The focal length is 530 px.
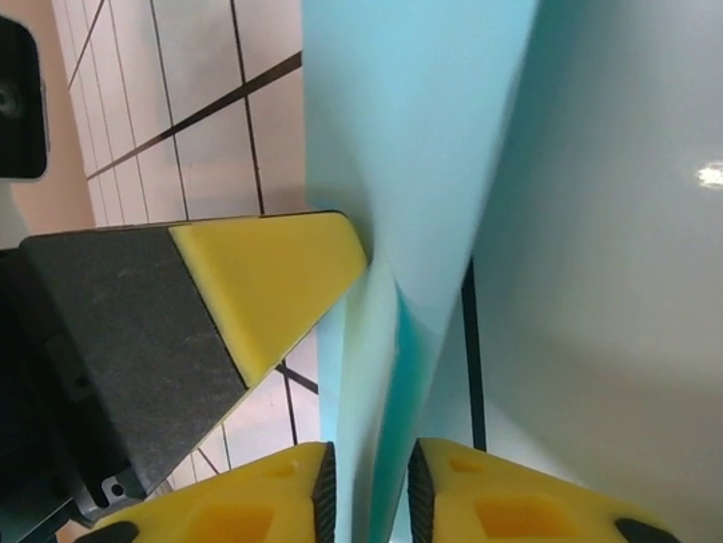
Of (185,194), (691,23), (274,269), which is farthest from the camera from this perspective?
(185,194)

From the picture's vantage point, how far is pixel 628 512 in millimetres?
64

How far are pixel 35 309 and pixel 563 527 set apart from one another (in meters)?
0.106

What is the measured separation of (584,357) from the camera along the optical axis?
0.085 m

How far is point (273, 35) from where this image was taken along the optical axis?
0.153 metres

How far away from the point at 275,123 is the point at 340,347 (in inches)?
2.82

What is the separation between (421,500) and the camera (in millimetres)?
82

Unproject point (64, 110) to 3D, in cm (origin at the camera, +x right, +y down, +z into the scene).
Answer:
(-34.1, -18.5, 60.2)

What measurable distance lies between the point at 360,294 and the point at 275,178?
0.063m

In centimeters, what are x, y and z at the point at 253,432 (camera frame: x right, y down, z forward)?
(-5.0, 7.5, 24.6)

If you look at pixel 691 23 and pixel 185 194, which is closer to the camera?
pixel 691 23

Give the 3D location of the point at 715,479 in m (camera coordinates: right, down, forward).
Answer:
(0.048, 0.028, 0.071)

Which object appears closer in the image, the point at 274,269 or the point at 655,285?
the point at 655,285

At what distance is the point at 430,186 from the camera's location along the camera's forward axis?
0.101 m

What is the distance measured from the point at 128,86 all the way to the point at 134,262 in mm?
270

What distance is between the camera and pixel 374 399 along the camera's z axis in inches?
4.70

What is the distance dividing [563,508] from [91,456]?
0.333 ft

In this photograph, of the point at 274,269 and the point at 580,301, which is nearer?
the point at 580,301

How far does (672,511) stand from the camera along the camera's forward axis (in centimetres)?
7.7

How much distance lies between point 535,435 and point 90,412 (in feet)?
0.298

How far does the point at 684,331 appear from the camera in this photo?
0.071 metres

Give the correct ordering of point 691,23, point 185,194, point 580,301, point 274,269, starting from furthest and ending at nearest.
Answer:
1. point 185,194
2. point 274,269
3. point 580,301
4. point 691,23

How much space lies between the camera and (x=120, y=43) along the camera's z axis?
32.4 centimetres
